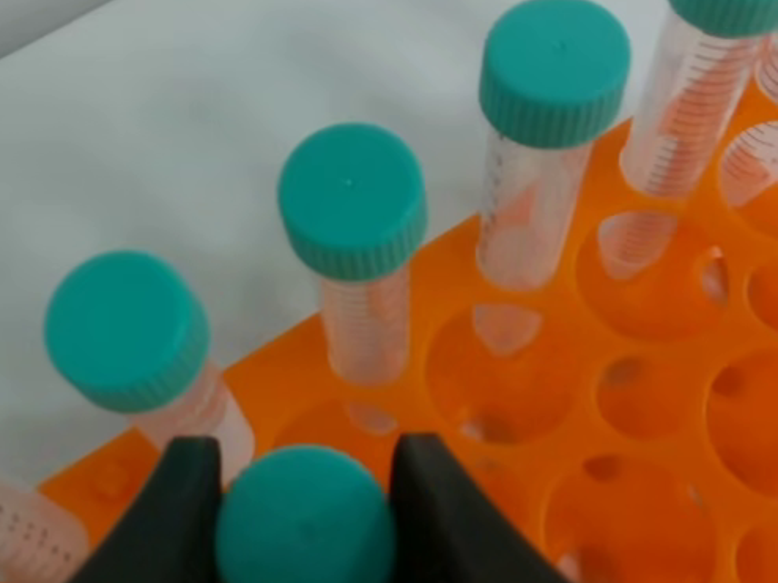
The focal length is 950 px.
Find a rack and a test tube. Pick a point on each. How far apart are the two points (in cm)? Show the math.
Rack: pixel (654, 424), depth ≈ 17.8 cm
Test tube: pixel (307, 552), depth ≈ 10.6 cm
Offset across the image ≈ 6.6 cm
Depth offset = 17.8 − 10.6 = 7.2 cm
Straight-line distance = √(offset across the image² + depth offset²) = √(6.6² + 7.2²) = 9.8 cm
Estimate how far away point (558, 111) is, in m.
0.136
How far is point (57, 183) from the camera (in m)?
0.282
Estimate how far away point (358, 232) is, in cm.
12.8
